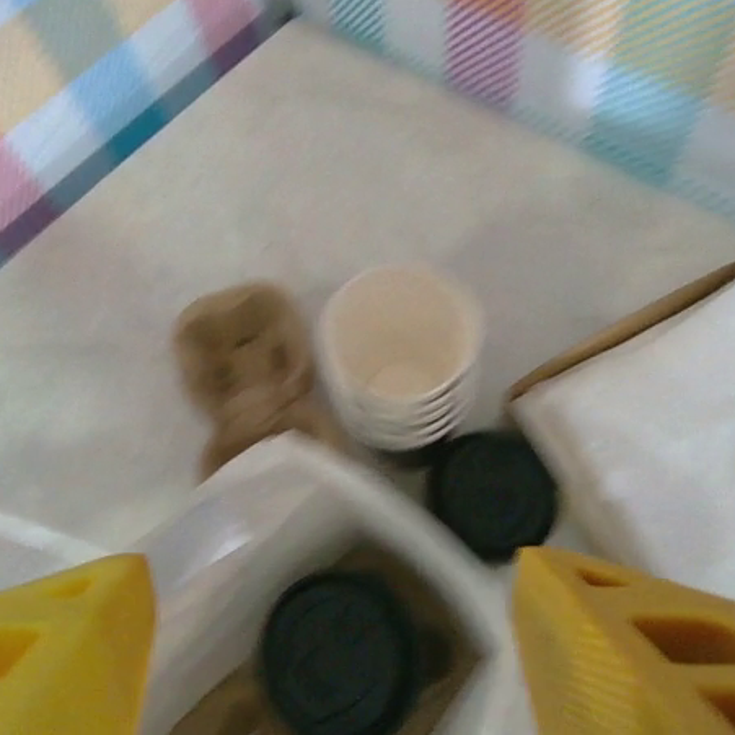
If you were aiming the camera, would you swing it left or right to put the loose black lid seen at x=492, y=496 dead centre? Right
After rotating this photo by 180 degrees, is the coffee seen at x=338, y=652 to the right or left of the loose black lid seen at x=492, y=496? Right
